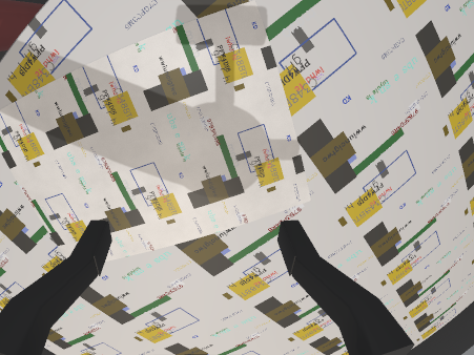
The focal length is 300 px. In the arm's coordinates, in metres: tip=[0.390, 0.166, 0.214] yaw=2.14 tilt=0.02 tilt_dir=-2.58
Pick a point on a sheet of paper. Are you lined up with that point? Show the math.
Sheet of paper: pixel (160, 139)
Spot straight below the gripper: (194, 137)
Gap right in the picture ≈ -0.032 m
Gap up in the picture ≈ -0.001 m
Picture right, in the arm's axes = (cos(yaw), sin(yaw)) = (cos(2.14), sin(2.14)) = (-0.539, 0.842)
Picture up, in the arm's axes = (-sin(yaw), cos(yaw)) = (-0.842, -0.539)
Move = gap right * picture right + gap up * picture up = -0.032 * (-0.539, 0.842) + (-0.001) * (-0.842, -0.539) = (0.018, -0.026) m
New position = tip + move = (0.390, 0.166) + (0.018, -0.026) = (0.408, 0.140) m
Distance to move = sqrt(0.018^2 + (-0.026)^2) = 0.032 m
Lined up (within 0.02 m)? 0.032 >= 0.02, so no
